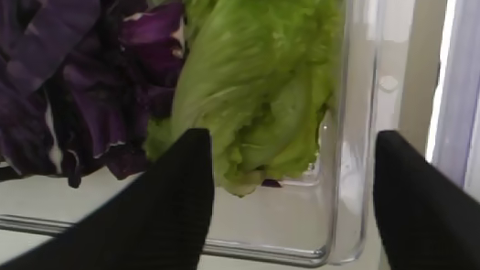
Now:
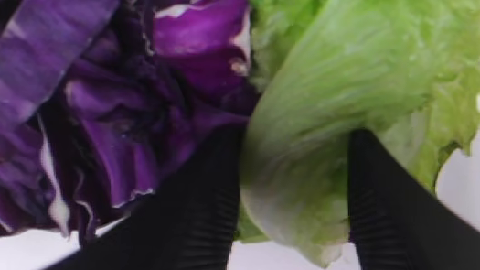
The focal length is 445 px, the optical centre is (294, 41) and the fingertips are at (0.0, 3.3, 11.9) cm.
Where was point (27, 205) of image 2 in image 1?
[33, 157]
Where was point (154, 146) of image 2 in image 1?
[124, 113]
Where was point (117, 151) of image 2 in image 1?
[97, 114]
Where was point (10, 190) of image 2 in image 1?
[21, 146]
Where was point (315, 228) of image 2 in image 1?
[226, 167]
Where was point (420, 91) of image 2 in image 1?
[287, 68]
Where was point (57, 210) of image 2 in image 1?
[54, 154]
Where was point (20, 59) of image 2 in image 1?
[34, 49]
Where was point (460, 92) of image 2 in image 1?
[326, 71]
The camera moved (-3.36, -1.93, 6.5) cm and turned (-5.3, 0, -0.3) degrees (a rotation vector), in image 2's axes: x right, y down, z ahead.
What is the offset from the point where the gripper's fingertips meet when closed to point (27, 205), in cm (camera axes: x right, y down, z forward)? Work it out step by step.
In image 1: (33, 157)
Lens distortion: small
With the camera's turn undone = (33, 157) rotated by (5.3, 0, 0.3) degrees = (38, 113)
Parallax in y = 113 − 205 = -92 px
Pixels from centre = 113 − 41 = 72 px
Depth = (focal length × move down − pixels from centre × move ahead) / parallax = (445 × (-1.93) − 72 × 6.5) / (-92) = (-858.85 − 468) / (-92) = -1326.85 / (-92) = 14.4 cm
Right of the camera = (x − centre x) × depth / focal length = (27 − 294) × 14.4 / 445 = -8.6 cm
Down from the camera = (y − centre y) × depth / focal length = (205 − 41) × 14.4 / 445 = 5.3 cm
Offset = (right, down, depth) − fingertips = (-8.6, 5.3, 14.4) − (0.0, 3.3, 11.9) = (-8.6, 2.0, 2.5) cm
Would the fingertips close on that exact spot? no
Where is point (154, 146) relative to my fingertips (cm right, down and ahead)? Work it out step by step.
In image 1: (124, 113)
Lens distortion: small
With the camera's turn undone = (124, 113) rotated by (5.3, 0, 0.3) degrees = (126, 70)
Parallax in y = 70 − 146 = -76 px
Pixels from centre = 70 − 41 = 29 px
Depth = (focal length × move down − pixels from centre × move ahead) / parallax = (445 × (-1.93) − 29 × 6.5) / (-76) = (-858.85 − 188.5) / (-76) = -1047.35 / (-76) = 13.8 cm
Right of the camera = (x − centre x) × depth / focal length = (154 − 294) × 13.8 / 445 = -4.3 cm
Down from the camera = (y − centre y) × depth / focal length = (146 − 41) × 13.8 / 445 = 3.3 cm
Offset = (right, down, depth) − fingertips = (-4.3, 3.3, 13.8) − (0.0, 3.3, 11.9) = (-4.3, 0.0, 1.9) cm
Would the fingertips close on that exact spot? no
